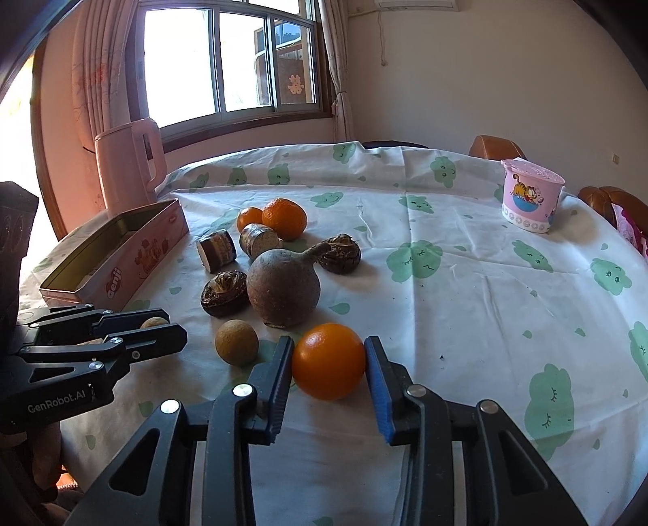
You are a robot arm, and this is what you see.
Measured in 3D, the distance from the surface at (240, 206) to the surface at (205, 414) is thirty-three centimetres.
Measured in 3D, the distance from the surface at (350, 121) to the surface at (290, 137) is seventy-three centimetres.
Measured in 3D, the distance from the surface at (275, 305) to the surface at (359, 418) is eight centimetres.
